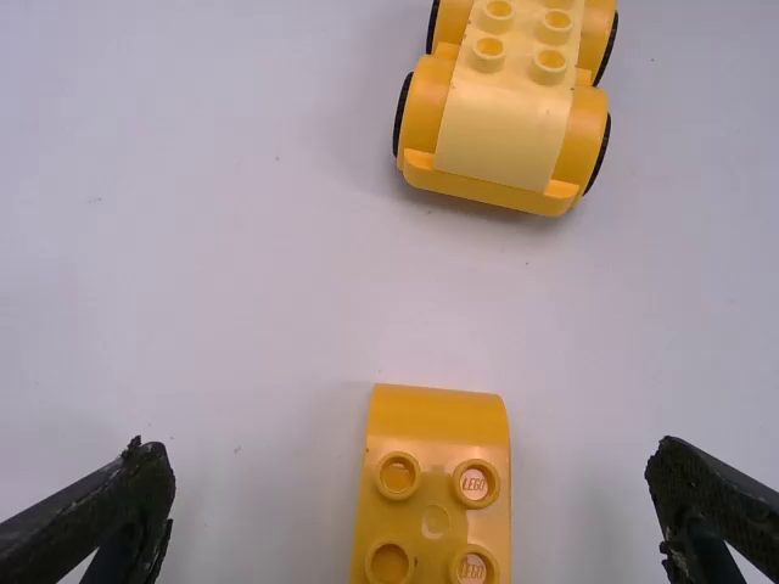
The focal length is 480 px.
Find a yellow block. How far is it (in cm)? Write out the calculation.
Location: (433, 510)
Opposite edges: (360, 484), (510, 484)
Apparent size = 510 - 360 = 150 px
Real size ~ 3.1 cm
Depth = focal length * real size / apparent size = 480 * 3.1 / 150 = 9.9 cm
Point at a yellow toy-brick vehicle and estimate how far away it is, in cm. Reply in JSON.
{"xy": [504, 121], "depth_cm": 12.1}
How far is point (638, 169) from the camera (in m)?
0.163
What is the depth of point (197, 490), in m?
0.116
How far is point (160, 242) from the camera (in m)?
0.145
